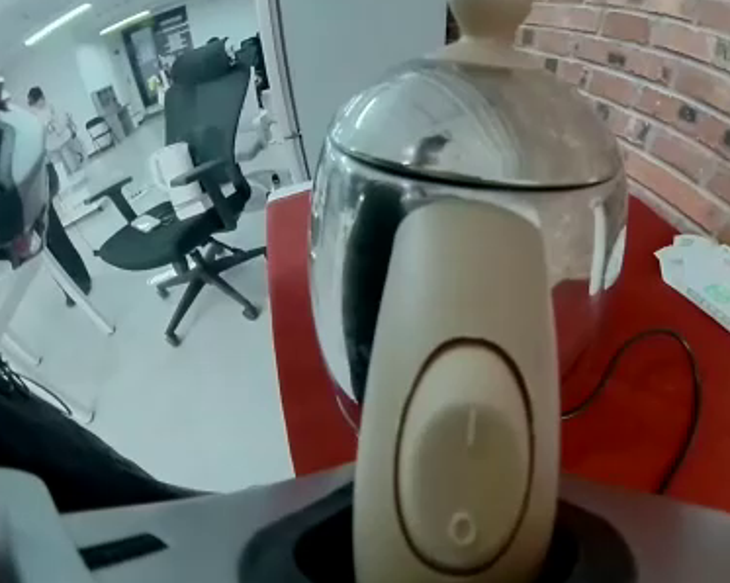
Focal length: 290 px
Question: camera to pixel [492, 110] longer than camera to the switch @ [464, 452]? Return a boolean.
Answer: true

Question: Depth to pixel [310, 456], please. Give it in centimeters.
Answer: 20.3 cm

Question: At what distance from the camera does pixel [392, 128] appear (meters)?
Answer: 0.082 m

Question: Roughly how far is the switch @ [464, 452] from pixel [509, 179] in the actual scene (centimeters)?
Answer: 6.6 cm

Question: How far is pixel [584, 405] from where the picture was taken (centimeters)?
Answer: 18.0 cm

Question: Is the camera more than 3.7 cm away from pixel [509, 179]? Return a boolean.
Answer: true

